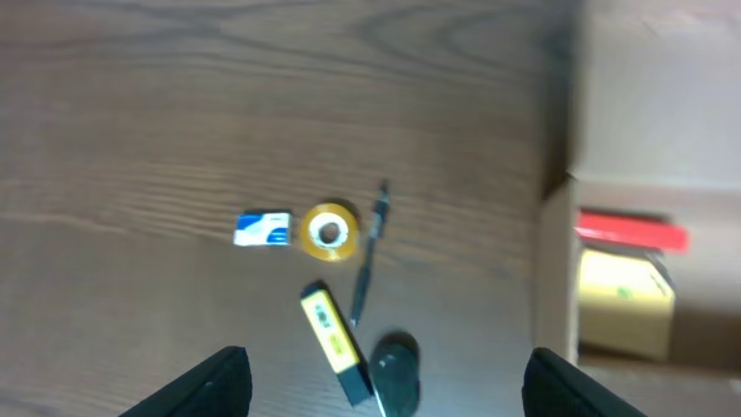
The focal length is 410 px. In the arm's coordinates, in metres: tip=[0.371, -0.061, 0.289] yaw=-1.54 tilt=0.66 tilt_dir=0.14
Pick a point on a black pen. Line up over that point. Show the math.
Black pen: at (382, 204)
Going straight down, the gripper lands at: (408, 324)
Offset right in the image ≈ -0.025 m
Offset up in the image ≈ 0.116 m
Image right, in the arm's axes = (cos(yaw), sin(yaw)) = (cos(-1.54), sin(-1.54)) = (0.031, -1.000)
Image up, in the arm's axes = (-sin(yaw), cos(yaw)) = (1.000, 0.031)
Move = offset right · image right + offset up · image up = -0.025 · (0.031, -1.000) + 0.116 · (1.000, 0.031) = (0.115, 0.029) m
New position = tip + move = (0.371, -0.061) + (0.115, 0.029) = (0.486, -0.032) m
Distance to move = √(0.115² + 0.029²) = 0.119 m
Lined up to begin with (within 0.02 m)? 0.119 ≥ 0.02, so no
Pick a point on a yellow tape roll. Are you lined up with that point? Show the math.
Yellow tape roll: at (328, 227)
Going straight down, the gripper lands at: (408, 324)
Offset right in the image ≈ -0.080 m
Offset up in the image ≈ 0.095 m
Image right, in the arm's axes = (cos(yaw), sin(yaw)) = (cos(-1.54), sin(-1.54)) = (0.031, -1.000)
Image up, in the arm's axes = (-sin(yaw), cos(yaw)) = (1.000, 0.031)
Move = offset right · image right + offset up · image up = -0.080 · (0.031, -1.000) + 0.095 · (1.000, 0.031) = (0.093, 0.083) m
New position = tip + move = (0.371, -0.061) + (0.093, 0.083) = (0.464, 0.022) m
Distance to move = √(0.093² + 0.083²) = 0.125 m
Lined up (within 0.02 m)? 0.125 ≥ 0.02, so no
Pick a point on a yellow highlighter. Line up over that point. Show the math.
Yellow highlighter: at (346, 361)
Going straight down, the gripper lands at: (408, 324)
Offset right in the image ≈ -0.057 m
Offset up in the image ≈ -0.033 m
Image right, in the arm's axes = (cos(yaw), sin(yaw)) = (cos(-1.54), sin(-1.54)) = (0.031, -1.000)
Image up, in the arm's axes = (-sin(yaw), cos(yaw)) = (1.000, 0.031)
Move = offset right · image right + offset up · image up = -0.057 · (0.031, -1.000) + (-0.033) · (1.000, 0.031) = (-0.035, 0.056) m
New position = tip + move = (0.371, -0.061) + (-0.035, 0.056) = (0.336, -0.005) m
Distance to move = √((-0.035)² + 0.056²) = 0.066 m
Lined up to begin with (within 0.02 m)? 0.066 ≥ 0.02, so no
